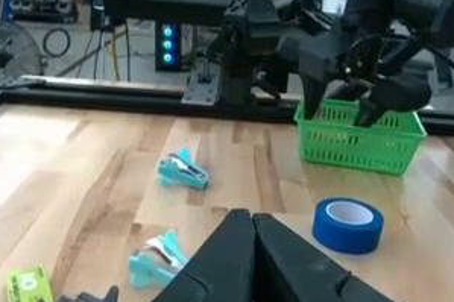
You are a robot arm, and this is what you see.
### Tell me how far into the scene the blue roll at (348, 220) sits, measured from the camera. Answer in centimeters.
45 cm

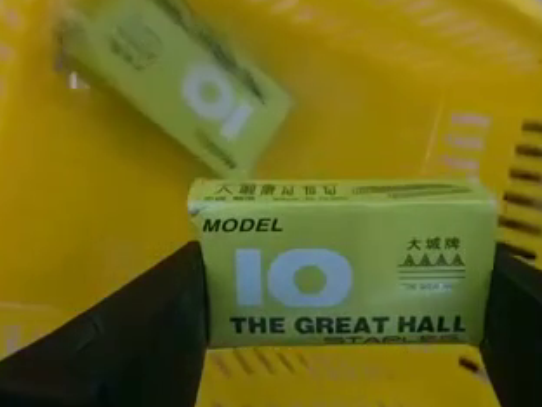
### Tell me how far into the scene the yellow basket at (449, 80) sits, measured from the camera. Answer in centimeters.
18 cm

